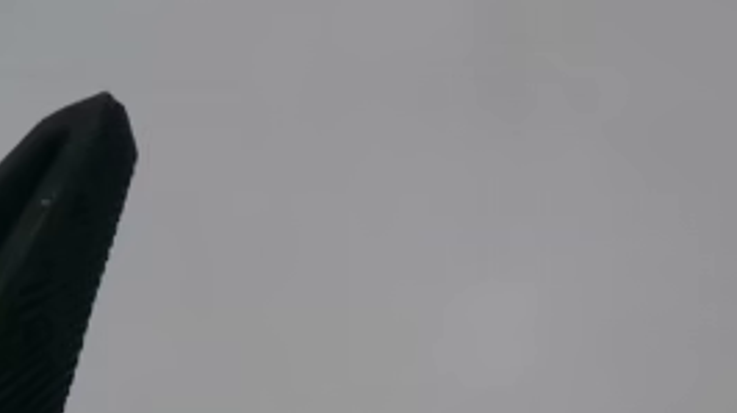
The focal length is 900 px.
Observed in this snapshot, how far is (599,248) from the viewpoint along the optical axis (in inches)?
11.76

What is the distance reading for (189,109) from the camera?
1.090 ft

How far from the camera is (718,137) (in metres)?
0.344

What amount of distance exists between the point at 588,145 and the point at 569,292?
0.240ft

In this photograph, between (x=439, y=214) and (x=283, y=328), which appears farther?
(x=439, y=214)

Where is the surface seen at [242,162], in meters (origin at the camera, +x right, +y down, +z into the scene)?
(-0.043, -0.016, 0.314)

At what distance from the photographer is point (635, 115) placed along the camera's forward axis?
34.9 cm

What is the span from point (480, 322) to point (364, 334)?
36mm

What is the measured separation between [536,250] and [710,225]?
0.066 m

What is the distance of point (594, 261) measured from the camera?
294 mm

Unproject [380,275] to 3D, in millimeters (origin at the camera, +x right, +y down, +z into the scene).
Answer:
(4, 21, 283)

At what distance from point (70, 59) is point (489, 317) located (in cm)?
18.9

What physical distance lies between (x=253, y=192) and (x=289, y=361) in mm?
69

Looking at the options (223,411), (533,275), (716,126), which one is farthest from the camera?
(716,126)

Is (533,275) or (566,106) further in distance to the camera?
(566,106)

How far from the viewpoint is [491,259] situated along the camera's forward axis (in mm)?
291

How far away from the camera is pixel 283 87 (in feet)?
1.129

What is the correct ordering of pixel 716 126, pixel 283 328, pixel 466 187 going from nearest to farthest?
pixel 283 328 < pixel 466 187 < pixel 716 126

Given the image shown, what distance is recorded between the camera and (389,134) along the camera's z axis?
0.331 meters

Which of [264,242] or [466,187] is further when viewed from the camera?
[466,187]

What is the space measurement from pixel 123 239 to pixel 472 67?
6.13 inches

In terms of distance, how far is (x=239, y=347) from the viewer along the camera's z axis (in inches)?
10.30

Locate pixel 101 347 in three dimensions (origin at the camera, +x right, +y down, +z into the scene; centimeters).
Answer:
(-7.5, 3.9, 25.8)
